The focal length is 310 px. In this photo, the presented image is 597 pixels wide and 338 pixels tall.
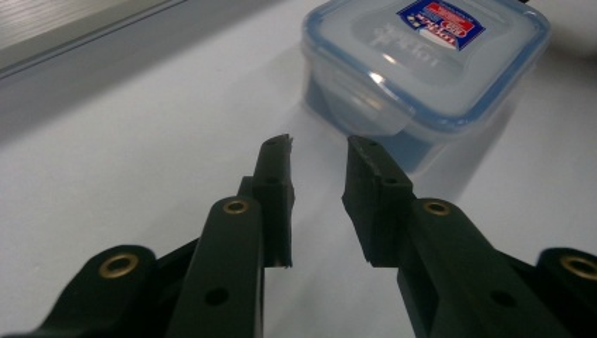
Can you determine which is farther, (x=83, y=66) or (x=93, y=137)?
(x=83, y=66)

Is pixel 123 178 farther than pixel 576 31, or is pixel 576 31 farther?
pixel 576 31

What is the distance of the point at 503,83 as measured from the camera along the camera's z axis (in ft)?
0.445

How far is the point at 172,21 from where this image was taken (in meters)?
0.211

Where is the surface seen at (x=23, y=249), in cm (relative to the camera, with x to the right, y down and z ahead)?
(-11.1, 3.3, 12.3)

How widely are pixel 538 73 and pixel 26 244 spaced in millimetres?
327

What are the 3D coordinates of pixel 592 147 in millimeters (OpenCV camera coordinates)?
(185, -14, 192)

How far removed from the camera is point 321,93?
163mm

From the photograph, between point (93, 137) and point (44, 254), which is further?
point (93, 137)

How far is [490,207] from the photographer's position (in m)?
0.159

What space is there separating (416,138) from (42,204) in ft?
0.537

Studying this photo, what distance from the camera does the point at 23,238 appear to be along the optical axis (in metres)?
0.125

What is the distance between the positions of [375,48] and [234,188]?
92 mm

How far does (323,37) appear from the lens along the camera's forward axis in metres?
0.138

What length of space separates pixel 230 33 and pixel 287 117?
84 millimetres

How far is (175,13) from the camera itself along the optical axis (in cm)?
21.6

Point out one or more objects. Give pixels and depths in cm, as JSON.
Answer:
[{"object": "food container", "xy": [430, 64], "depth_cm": 13.5}]

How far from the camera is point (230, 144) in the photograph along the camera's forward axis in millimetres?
162
